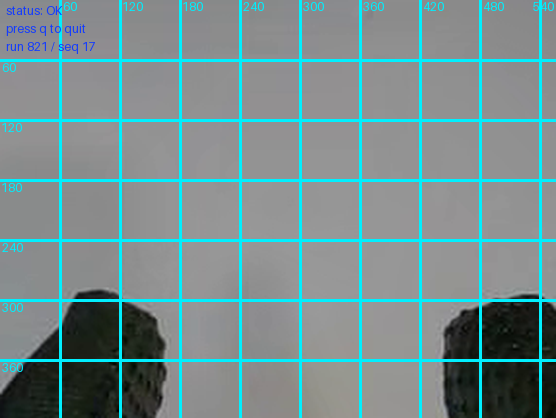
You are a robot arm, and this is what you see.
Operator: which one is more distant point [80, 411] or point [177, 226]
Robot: point [177, 226]
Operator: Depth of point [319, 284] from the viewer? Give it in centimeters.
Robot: 20.0
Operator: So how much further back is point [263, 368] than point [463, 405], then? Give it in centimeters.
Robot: 7.5
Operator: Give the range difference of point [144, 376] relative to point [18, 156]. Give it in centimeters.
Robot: -13.1
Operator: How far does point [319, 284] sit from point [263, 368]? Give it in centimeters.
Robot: 3.4
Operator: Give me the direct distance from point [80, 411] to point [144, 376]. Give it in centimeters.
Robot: 2.4
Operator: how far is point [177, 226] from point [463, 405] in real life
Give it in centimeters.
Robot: 12.4
